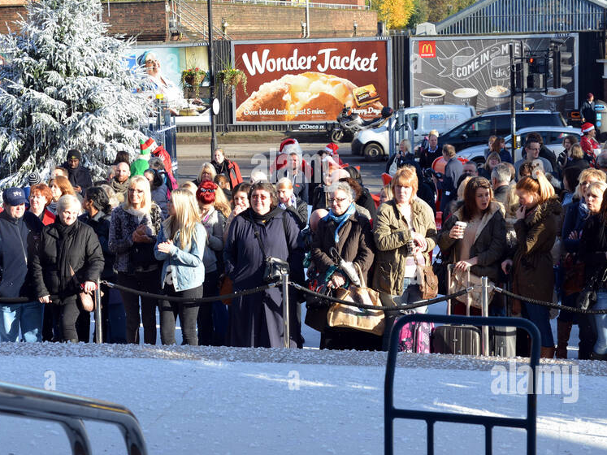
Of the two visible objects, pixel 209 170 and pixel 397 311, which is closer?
pixel 397 311

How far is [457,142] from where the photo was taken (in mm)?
27668

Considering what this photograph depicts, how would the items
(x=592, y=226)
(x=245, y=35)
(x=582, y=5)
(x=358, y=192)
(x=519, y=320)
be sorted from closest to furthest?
(x=519, y=320)
(x=592, y=226)
(x=358, y=192)
(x=245, y=35)
(x=582, y=5)

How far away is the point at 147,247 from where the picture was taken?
9642 mm

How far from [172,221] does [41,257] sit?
48.1 inches

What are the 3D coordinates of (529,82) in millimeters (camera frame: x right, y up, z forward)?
(4640, 2981, 21501)

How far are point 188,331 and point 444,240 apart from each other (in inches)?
97.1

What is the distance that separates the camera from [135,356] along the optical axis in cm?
906

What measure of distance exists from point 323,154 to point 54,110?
7571mm

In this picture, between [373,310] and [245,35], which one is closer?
[373,310]

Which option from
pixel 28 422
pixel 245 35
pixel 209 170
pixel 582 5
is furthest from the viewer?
pixel 582 5

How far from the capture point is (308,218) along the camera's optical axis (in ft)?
37.1

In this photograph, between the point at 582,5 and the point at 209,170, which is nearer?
the point at 209,170

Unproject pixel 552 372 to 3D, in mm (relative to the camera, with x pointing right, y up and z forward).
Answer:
(1943, -1133, 8227)

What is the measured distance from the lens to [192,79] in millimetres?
39897

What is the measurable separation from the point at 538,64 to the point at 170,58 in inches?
832

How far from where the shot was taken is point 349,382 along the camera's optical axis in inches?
320

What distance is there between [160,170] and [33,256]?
177 inches

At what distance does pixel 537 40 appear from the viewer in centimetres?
3888

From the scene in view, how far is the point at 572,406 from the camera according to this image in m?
7.42

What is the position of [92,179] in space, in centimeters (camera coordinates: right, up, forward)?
(-333, 75, 1649)

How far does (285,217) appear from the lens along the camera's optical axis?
9.29 m

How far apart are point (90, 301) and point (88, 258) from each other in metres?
0.39
